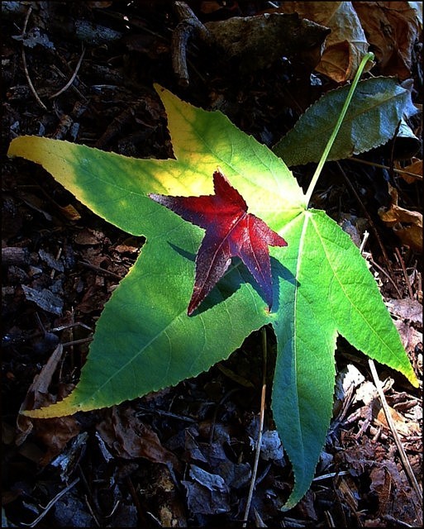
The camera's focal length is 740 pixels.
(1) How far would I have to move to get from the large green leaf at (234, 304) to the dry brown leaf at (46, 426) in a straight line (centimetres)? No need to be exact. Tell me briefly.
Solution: About 7 cm.
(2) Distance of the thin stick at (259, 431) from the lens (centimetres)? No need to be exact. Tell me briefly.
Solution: 25 cm, roughly.
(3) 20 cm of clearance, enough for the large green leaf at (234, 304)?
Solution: Yes
